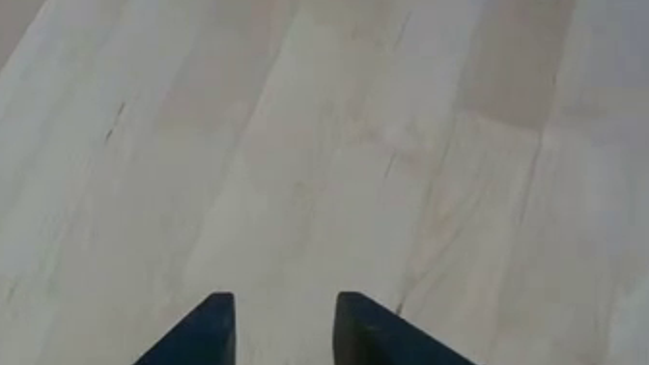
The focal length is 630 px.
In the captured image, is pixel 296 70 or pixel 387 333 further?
pixel 296 70

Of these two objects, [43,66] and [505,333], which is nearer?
[505,333]

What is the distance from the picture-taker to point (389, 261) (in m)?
0.300

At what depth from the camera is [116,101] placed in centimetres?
32.5

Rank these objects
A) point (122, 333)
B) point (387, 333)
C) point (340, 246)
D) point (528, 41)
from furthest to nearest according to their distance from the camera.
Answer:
point (528, 41), point (340, 246), point (122, 333), point (387, 333)

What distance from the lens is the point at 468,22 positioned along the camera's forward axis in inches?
14.36

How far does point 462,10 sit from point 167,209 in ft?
0.648

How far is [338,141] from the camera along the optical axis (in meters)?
0.326

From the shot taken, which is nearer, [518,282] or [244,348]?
[244,348]

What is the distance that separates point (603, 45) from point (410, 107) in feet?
0.367

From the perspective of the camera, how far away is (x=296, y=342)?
28.0 centimetres

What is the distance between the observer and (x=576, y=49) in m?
0.362

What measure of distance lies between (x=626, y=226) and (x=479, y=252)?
0.071 m

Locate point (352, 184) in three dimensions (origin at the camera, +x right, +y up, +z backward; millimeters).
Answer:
(13, -1, -316)

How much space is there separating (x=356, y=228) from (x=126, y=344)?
0.397 ft

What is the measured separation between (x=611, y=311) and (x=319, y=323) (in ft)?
0.430

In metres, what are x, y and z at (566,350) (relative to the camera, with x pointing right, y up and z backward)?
(0.105, -0.075, -0.290)

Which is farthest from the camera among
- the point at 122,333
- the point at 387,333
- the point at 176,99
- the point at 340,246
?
the point at 176,99

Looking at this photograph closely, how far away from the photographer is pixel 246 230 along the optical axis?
300 millimetres

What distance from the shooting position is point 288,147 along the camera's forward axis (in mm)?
322

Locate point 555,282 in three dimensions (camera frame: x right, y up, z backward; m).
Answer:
(0.104, -0.047, -0.303)

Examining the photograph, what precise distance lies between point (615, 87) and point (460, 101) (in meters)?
0.080

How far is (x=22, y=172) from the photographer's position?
11.92 inches
